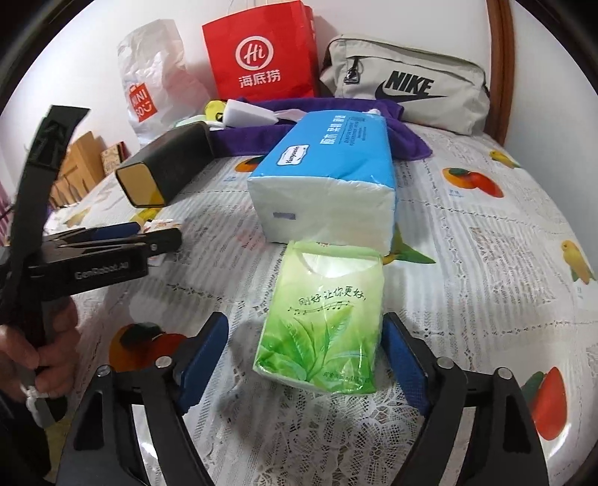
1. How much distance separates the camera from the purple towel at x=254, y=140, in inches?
10.6 inches
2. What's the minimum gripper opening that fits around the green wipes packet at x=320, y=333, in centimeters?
5.1 centimeters
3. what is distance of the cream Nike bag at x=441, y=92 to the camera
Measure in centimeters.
29.1 centimeters
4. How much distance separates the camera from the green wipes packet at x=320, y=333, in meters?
0.094 meters
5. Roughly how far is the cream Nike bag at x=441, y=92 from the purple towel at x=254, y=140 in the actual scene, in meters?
0.356 meters
